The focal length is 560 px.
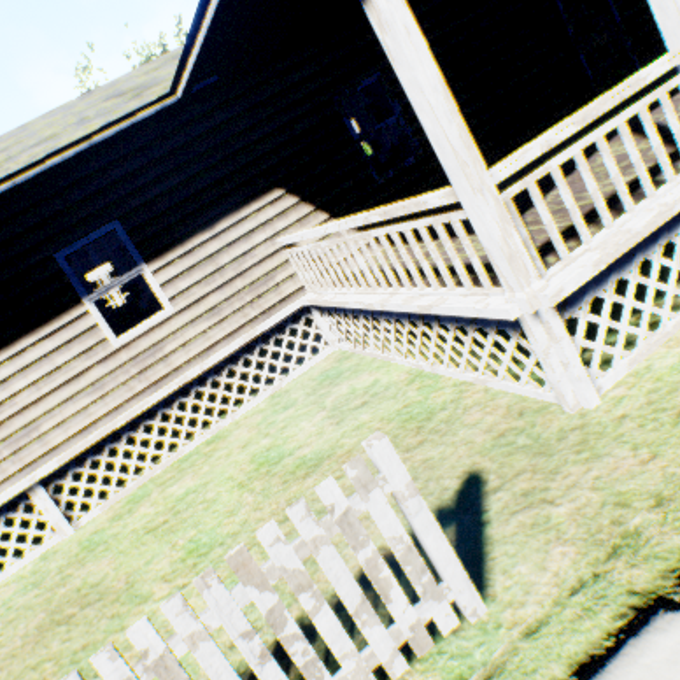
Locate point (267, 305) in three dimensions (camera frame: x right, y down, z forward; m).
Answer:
(-1.19, -0.56, 8.81)

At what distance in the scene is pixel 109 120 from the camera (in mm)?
6610

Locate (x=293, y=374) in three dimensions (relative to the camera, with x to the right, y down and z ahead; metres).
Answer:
(-0.80, 0.54, 9.16)

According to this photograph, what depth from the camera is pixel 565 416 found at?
4925 millimetres

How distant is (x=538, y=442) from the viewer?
478 centimetres

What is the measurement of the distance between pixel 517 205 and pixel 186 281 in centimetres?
476

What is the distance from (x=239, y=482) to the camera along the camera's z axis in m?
6.76

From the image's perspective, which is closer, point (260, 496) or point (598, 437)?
point (598, 437)

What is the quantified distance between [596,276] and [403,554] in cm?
291

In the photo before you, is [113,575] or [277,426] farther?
[277,426]

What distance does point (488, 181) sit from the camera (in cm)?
427

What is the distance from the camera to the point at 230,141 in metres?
8.35

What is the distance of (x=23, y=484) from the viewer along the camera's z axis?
7493mm

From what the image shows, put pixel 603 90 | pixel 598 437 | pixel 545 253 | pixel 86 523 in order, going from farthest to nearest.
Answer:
pixel 603 90
pixel 86 523
pixel 545 253
pixel 598 437

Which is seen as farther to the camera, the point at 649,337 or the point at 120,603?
the point at 120,603

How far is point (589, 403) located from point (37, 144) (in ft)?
24.8

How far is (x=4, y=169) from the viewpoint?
6569 millimetres

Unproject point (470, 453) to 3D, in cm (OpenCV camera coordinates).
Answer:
(109, 96, 509)

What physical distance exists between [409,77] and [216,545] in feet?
15.3

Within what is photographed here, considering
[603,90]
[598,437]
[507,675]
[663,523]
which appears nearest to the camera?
[507,675]

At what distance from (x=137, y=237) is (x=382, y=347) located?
154 inches

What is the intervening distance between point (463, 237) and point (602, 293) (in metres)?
1.22

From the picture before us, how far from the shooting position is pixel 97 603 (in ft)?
19.2
